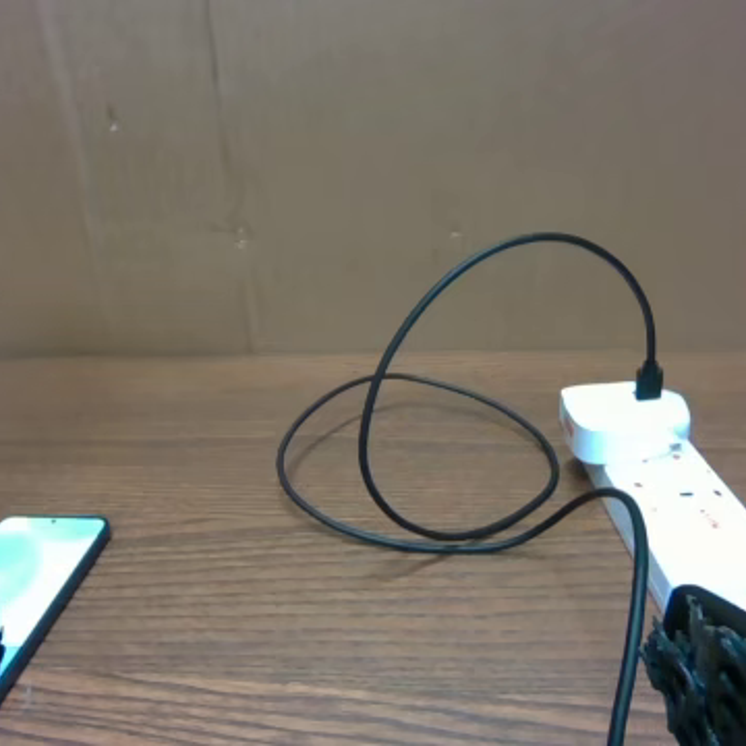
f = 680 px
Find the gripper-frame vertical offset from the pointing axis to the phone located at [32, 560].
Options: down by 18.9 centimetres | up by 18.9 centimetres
down by 18.9 centimetres
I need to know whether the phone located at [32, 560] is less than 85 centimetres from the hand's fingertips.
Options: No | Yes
Yes
